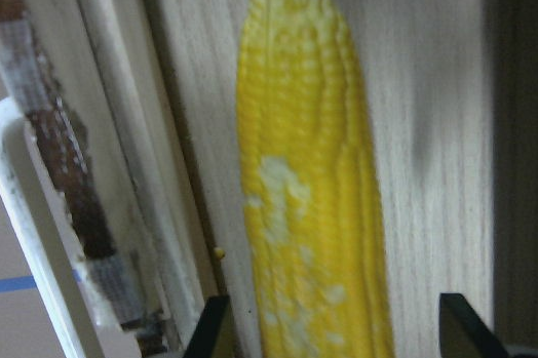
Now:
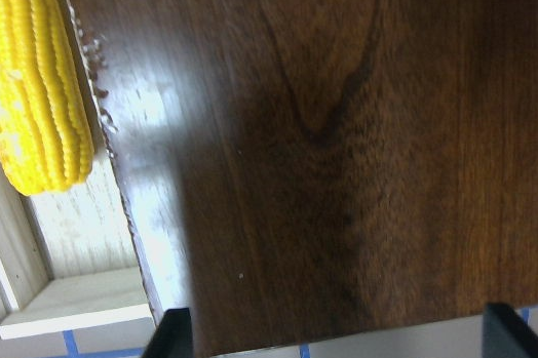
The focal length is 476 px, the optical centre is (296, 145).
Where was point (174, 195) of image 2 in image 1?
out of view
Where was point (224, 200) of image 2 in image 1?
out of view
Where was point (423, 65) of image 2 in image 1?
out of view
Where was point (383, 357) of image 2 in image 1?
out of view
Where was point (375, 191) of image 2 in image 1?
out of view
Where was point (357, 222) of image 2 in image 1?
out of view
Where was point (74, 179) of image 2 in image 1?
out of view
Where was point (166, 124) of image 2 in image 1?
out of view
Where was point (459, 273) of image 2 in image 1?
out of view
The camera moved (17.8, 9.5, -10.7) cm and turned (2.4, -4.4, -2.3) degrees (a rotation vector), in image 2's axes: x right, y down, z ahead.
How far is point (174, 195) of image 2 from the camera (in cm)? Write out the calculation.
Same point in image 1: out of view, so can't triangulate
Depth by eye ≈ 23.2 cm
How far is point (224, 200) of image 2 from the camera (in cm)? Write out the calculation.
Same point in image 1: out of view, so can't triangulate
Depth by eye ≈ 23.4 cm
